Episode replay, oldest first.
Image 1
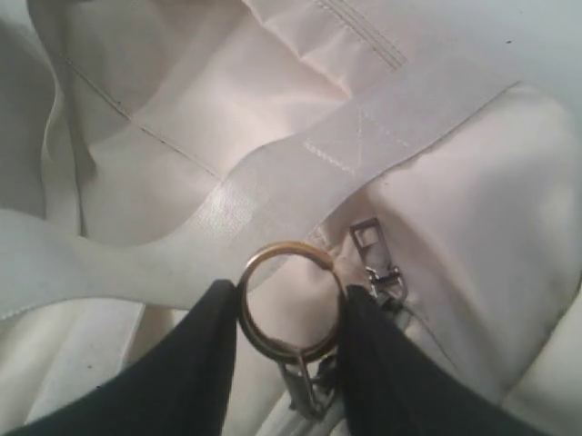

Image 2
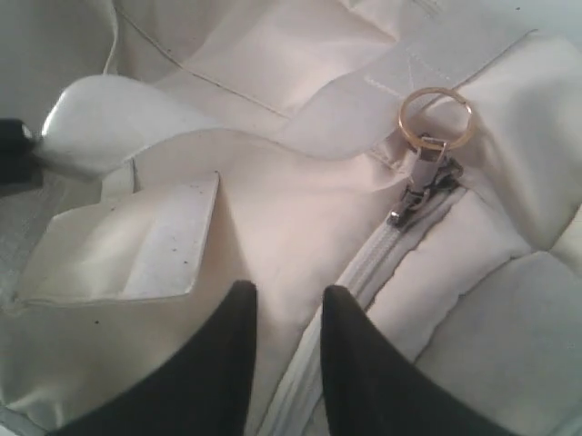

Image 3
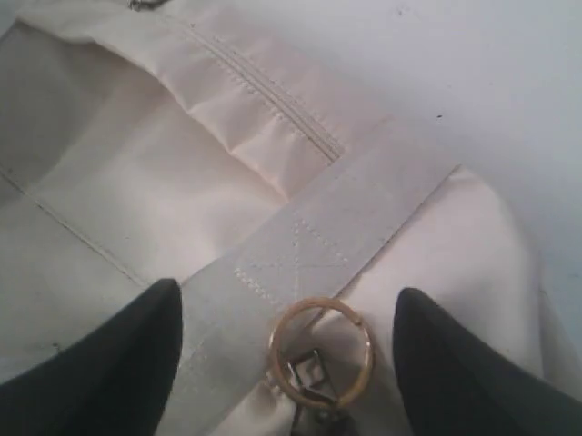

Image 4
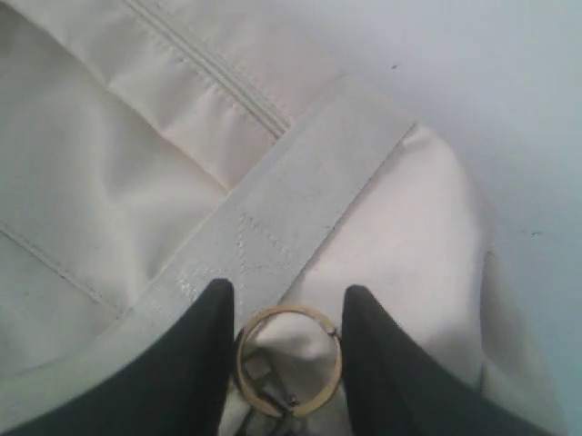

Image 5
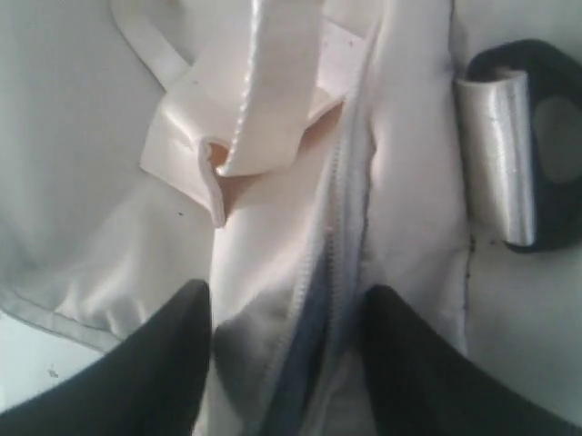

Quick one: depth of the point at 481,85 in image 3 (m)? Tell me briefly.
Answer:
Around 0.271 m.
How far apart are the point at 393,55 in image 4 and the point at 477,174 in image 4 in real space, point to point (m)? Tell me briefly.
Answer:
Estimated: 0.083 m.
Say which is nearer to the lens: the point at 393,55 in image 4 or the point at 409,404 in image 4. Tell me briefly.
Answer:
Going with the point at 409,404 in image 4.
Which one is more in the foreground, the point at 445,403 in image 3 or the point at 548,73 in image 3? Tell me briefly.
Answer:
The point at 445,403 in image 3 is in front.
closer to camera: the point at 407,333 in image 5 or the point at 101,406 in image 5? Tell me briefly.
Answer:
Looks like the point at 101,406 in image 5.
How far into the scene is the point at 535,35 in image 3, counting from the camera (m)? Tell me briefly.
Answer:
Looks like 0.269 m.
